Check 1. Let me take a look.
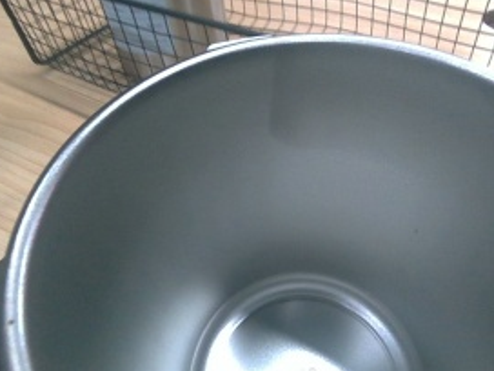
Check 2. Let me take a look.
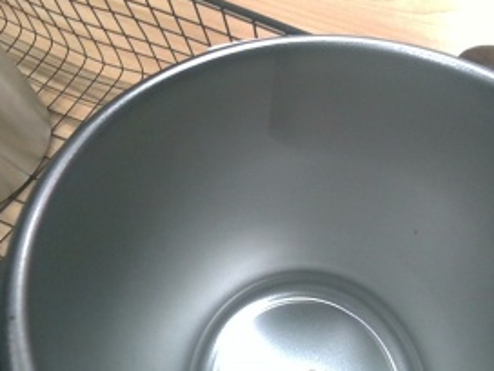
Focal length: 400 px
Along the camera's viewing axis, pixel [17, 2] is 270 mm out.
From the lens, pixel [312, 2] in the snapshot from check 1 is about 385 mm away.
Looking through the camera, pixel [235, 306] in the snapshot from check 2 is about 127 mm away.
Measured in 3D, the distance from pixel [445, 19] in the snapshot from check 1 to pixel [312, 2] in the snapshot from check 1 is 125 mm.
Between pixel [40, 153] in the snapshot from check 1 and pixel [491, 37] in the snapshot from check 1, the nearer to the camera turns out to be pixel [40, 153] in the snapshot from check 1.
